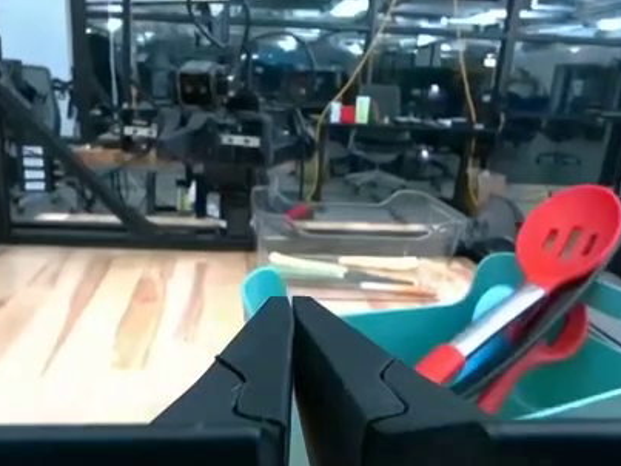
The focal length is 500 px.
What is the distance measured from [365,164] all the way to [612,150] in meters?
2.229

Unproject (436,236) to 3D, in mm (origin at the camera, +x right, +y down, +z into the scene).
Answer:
(195, 6, 815)

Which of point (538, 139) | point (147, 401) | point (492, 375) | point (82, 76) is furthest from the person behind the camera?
point (538, 139)

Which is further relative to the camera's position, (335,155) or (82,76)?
(335,155)

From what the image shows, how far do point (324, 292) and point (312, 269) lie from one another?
5.0 cm

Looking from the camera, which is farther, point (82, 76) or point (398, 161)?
point (398, 161)

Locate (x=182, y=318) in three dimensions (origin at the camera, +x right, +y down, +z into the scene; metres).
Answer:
(-0.140, 0.093, 0.535)

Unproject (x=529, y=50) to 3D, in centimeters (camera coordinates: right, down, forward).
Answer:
(174.9, -147.4, 427.9)

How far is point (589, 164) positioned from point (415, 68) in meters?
1.725

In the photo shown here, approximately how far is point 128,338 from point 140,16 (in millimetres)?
3604

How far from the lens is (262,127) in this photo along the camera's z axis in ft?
1.925

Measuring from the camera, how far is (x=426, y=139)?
3908 millimetres

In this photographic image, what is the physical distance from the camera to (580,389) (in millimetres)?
397

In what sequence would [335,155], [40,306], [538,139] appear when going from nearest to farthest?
1. [40,306]
2. [335,155]
3. [538,139]

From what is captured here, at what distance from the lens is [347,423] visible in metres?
0.071

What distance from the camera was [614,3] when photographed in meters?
4.301

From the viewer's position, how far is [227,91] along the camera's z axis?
60.4 cm

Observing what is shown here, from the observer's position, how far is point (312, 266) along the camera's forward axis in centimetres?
68.2

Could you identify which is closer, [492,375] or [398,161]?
[492,375]

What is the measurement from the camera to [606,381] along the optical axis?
386 mm

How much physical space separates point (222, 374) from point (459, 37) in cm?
456.2

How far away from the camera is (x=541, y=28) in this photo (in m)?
4.269

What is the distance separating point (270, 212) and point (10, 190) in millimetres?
395
